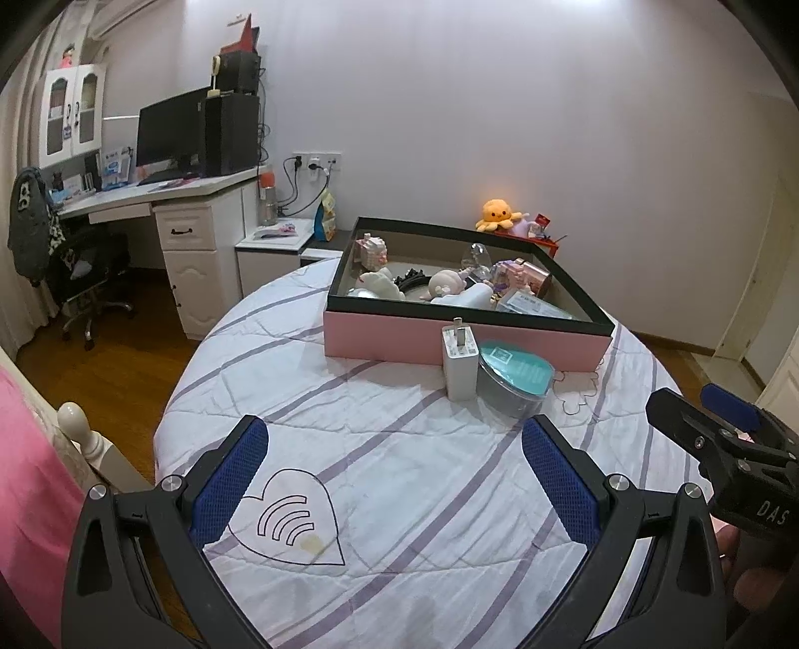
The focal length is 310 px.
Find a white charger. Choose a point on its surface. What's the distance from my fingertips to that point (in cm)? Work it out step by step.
Where the fingertips would meet: at (391, 409), depth ≈ 13.1 cm
White charger: at (459, 345), depth ≈ 22.4 cm
Ahead = object depth − fingertip depth = 22.4 − 13.1 = 9.3 cm
Right of the fingertips ≈ 5.0 cm
Down from the fingertips ≈ -2.2 cm
Total distance = √(ahead² + right² + down²) = √(9.3² + 5.0² + (-2.2)²) = 10.8 cm
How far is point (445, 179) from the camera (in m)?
1.32
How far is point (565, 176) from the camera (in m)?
1.23
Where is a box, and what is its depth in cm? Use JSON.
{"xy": [362, 327], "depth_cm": 24.9}
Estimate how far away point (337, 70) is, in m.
1.02
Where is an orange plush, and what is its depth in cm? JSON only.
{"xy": [498, 215], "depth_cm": 123.3}
